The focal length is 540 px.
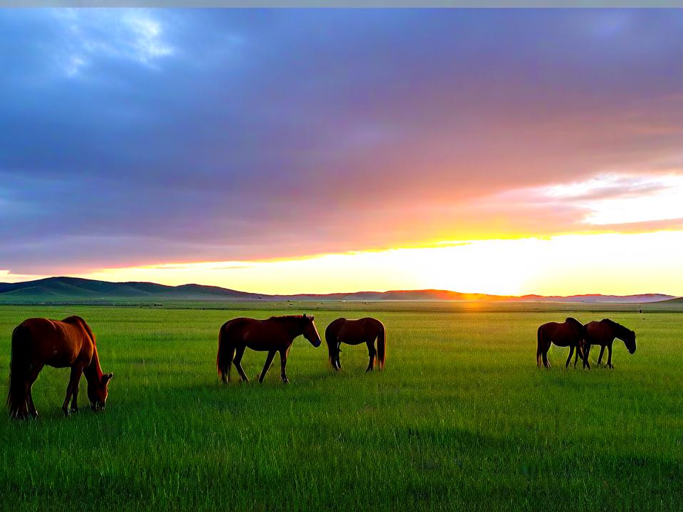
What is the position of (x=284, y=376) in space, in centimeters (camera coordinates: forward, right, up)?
(1580, -164, -348)

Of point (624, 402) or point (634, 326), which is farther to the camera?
point (634, 326)

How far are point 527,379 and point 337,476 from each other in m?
10.6

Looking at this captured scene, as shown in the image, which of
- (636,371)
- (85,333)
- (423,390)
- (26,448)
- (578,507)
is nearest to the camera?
(578,507)

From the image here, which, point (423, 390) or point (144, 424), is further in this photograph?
point (423, 390)

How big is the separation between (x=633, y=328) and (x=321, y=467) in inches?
1908

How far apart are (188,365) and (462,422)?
41.6 ft

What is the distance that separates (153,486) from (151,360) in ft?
52.1

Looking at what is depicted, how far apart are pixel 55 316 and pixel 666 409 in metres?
70.7

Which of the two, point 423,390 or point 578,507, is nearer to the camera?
point 578,507

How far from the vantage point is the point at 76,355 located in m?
11.5

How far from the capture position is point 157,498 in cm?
698

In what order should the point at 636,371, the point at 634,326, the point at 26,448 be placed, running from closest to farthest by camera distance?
the point at 26,448 → the point at 636,371 → the point at 634,326

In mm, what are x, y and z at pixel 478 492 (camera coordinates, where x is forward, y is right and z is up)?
(7060, 1799, -3102)

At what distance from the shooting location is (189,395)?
14.0 m

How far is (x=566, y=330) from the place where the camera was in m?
19.3

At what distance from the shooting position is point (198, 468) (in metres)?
7.85

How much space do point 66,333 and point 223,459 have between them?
5.01m

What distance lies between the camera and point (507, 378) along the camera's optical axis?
16.5 m

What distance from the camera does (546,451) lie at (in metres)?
8.67

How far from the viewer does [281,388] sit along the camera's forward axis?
1463 cm

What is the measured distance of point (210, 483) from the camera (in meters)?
7.53

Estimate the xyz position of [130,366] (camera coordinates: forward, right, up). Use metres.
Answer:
(20.36, -7.73, -4.07)
